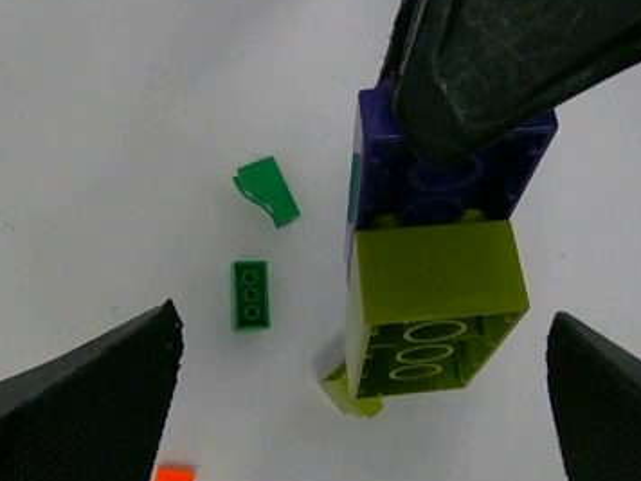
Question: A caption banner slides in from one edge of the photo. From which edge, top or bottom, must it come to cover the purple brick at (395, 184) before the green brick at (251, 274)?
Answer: Top.

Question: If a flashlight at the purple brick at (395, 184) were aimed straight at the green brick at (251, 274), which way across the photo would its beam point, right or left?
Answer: Left.

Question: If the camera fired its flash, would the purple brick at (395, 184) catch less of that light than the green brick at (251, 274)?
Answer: No.

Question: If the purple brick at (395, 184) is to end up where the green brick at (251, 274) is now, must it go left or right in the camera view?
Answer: Left.

